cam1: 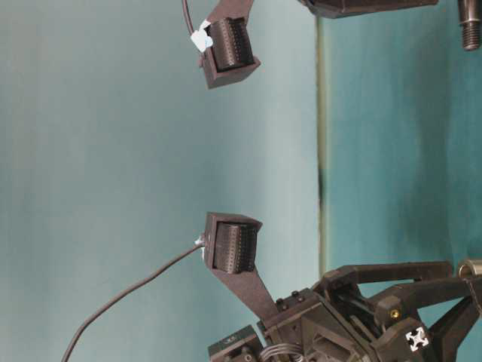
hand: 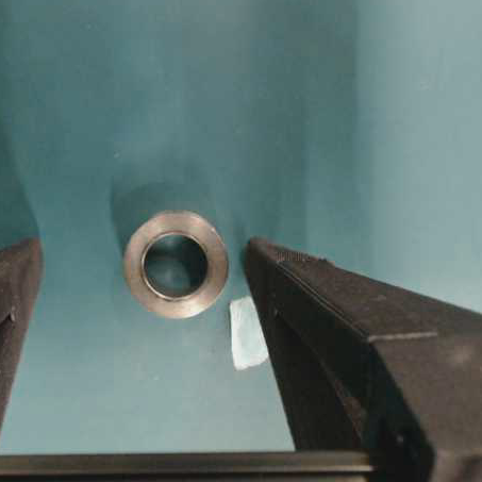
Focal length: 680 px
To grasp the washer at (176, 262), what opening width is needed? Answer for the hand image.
25 mm

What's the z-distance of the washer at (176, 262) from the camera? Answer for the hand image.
168 mm

